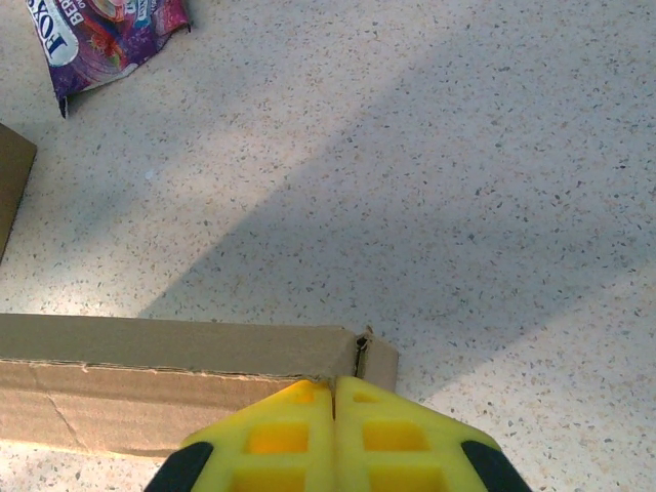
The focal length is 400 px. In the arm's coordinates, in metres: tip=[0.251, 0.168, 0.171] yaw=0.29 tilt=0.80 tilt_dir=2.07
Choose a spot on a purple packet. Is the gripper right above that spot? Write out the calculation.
Purple packet: at (108, 35)
Going straight down, the gripper lands at: (389, 389)
Gap right in the picture ≈ -0.228 m
Gap up in the picture ≈ 0.295 m
Picture right, in the arm's axes = (cos(yaw), sin(yaw)) = (cos(0.29), sin(0.29)) = (0.958, 0.286)
Picture up, in the arm's axes = (-sin(yaw), cos(yaw)) = (-0.286, 0.958)
Move = gap right × picture right + gap up × picture up = -0.228 × (0.958, 0.286) + 0.295 × (-0.286, 0.958) = (-0.303, 0.217) m
Goal = tip + move = (0.251, 0.168) + (-0.303, 0.217) = (-0.052, 0.385) m
Length of the move = √((-0.303)² + 0.217²) = 0.373 m
Lined up (within 0.02 m)? 0.373 ≥ 0.02, so no
